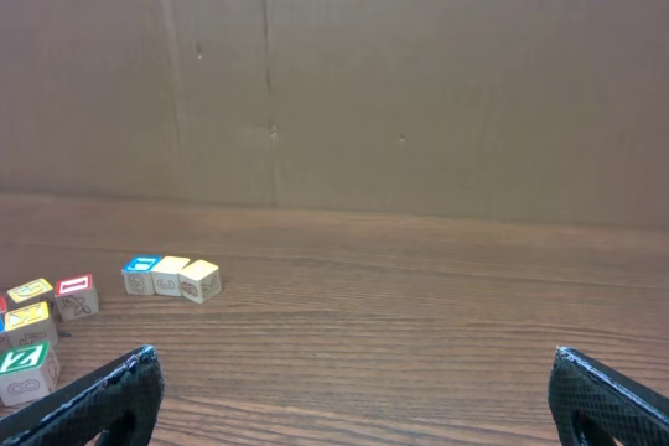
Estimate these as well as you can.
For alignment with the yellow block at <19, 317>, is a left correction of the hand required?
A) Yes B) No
A
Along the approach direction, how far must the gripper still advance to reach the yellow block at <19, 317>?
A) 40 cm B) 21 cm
B
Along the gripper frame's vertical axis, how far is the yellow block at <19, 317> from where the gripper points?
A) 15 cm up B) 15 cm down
B
